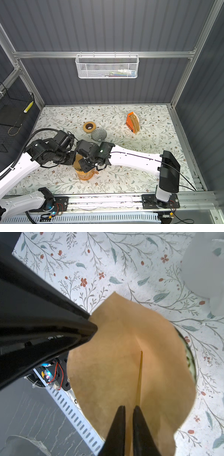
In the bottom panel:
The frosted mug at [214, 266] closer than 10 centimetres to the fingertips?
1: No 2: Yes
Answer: 1
